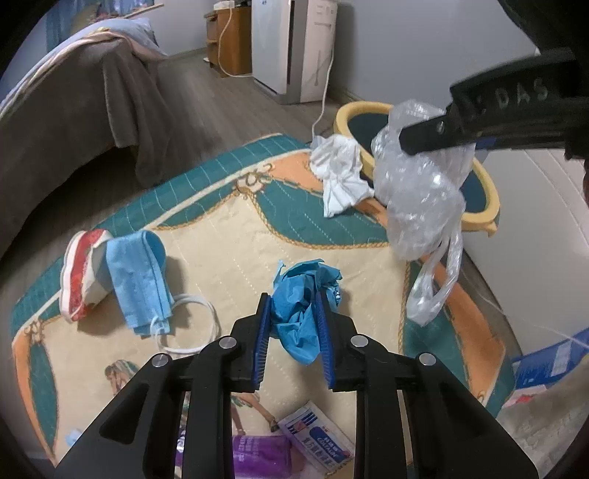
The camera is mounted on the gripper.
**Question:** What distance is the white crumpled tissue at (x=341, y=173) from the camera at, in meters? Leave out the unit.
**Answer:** 0.207

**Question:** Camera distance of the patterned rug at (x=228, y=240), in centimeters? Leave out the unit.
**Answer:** 19.1

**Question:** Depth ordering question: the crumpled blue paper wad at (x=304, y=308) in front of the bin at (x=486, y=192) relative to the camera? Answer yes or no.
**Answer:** Yes

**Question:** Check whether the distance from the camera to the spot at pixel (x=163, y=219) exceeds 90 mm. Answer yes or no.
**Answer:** Yes

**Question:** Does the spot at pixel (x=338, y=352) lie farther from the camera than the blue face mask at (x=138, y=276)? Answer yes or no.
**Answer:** No

